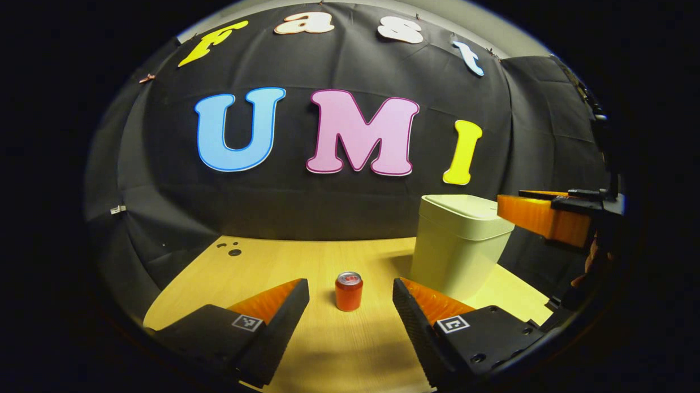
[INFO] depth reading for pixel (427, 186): 64 cm
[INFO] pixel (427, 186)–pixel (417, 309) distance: 62 cm
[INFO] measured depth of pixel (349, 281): 34 cm
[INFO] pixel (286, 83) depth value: 45 cm
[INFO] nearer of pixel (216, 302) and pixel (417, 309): Pixel (417, 309)
